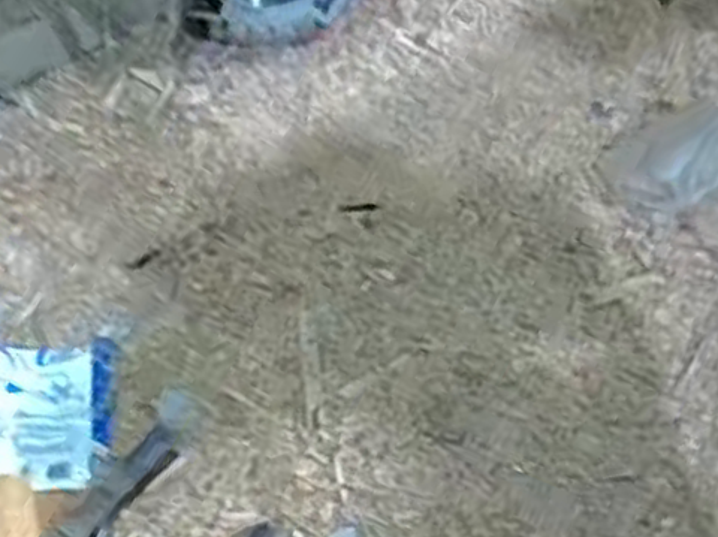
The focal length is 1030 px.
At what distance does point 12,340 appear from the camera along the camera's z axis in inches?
37.62

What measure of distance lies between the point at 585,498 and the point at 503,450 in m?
0.080

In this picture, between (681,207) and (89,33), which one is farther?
(89,33)

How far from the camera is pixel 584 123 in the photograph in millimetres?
1156

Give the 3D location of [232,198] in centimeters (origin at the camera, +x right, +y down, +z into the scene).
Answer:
(-13.0, -7.2, 105.2)

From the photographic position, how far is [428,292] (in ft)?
3.305

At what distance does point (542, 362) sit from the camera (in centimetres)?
96.1

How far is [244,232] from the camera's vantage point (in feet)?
3.392

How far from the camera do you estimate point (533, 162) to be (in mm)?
1124

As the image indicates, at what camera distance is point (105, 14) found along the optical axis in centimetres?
121.6

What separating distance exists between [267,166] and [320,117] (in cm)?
10.0

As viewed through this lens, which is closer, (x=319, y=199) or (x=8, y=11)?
(x=319, y=199)

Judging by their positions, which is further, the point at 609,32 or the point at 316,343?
the point at 609,32

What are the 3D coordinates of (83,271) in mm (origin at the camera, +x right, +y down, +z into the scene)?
(-270, 3, 1003)

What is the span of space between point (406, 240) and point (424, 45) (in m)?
0.279

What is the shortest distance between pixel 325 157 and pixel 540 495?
42.7cm

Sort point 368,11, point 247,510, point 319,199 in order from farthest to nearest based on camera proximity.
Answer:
point 368,11, point 319,199, point 247,510

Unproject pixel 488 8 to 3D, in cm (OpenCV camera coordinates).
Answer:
(15.4, -31.1, 122.5)

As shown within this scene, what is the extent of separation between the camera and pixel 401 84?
117.5 cm

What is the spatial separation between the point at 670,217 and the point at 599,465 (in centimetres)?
30.5

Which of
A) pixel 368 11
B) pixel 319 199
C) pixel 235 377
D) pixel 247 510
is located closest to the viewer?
pixel 247 510

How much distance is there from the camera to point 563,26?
1242 mm

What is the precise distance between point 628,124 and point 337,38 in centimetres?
34.7
